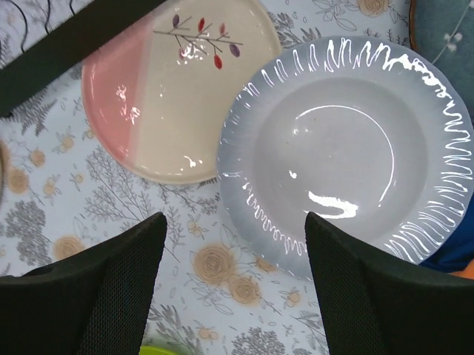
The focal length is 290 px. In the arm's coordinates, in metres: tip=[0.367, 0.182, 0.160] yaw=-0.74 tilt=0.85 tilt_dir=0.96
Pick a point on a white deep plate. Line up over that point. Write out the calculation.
White deep plate: at (349, 131)
Where the gripper would land: (255, 197)
Offset right in the image ≈ 0.089 m
Offset up in the image ≈ 0.062 m
Image right, in the arm's axes = (cos(yaw), sin(yaw)) = (cos(-0.74), sin(-0.74)) = (0.738, -0.674)
Image up, in the arm's axes = (-sin(yaw), cos(yaw)) = (0.674, 0.738)
Move = offset right × image right + offset up × image up = 0.089 × (0.738, -0.674) + 0.062 × (0.674, 0.738) = (0.107, -0.014) m
New position = tip + move = (0.367, 0.182) + (0.107, -0.014) = (0.474, 0.168) m
Distance to move = √(0.107² + (-0.014)²) = 0.108 m
Already lined up (within 0.02 m)? 0.108 ≥ 0.02, so no
